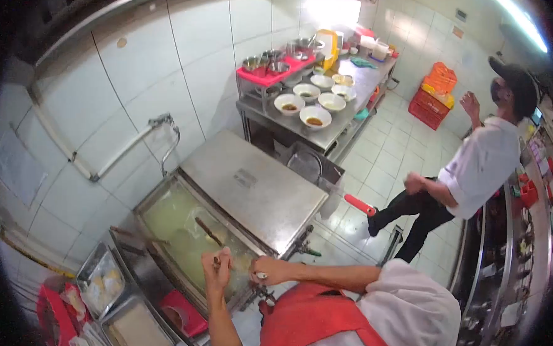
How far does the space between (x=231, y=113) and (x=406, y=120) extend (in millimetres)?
2447

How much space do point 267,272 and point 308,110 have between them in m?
0.78

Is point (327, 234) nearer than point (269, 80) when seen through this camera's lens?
No

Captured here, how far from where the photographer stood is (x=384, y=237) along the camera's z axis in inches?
55.11

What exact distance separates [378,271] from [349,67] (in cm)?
151.9

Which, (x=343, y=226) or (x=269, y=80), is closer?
(x=269, y=80)

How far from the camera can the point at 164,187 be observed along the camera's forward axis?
2.545 feet

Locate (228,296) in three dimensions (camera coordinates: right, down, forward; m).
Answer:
(-0.186, 0.469, 0.603)

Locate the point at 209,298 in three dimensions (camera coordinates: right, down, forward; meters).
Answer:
(-0.161, 0.299, 0.364)

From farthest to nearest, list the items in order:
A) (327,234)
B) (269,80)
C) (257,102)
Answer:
(327,234) > (257,102) > (269,80)

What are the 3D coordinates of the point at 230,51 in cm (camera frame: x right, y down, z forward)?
(-24.2, -62.6, 82.4)

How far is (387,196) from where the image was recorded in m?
1.63

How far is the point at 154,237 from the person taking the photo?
2.202 ft

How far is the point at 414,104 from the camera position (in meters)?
2.24

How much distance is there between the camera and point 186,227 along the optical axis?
2.268ft

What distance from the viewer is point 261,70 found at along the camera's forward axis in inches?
35.66

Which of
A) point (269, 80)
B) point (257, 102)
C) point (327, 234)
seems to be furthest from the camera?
point (327, 234)

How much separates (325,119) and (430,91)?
2278mm

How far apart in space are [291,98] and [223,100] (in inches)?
15.04

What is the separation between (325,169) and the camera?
861 mm

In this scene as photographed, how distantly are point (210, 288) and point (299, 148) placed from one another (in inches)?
28.91

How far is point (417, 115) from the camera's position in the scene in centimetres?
227.1
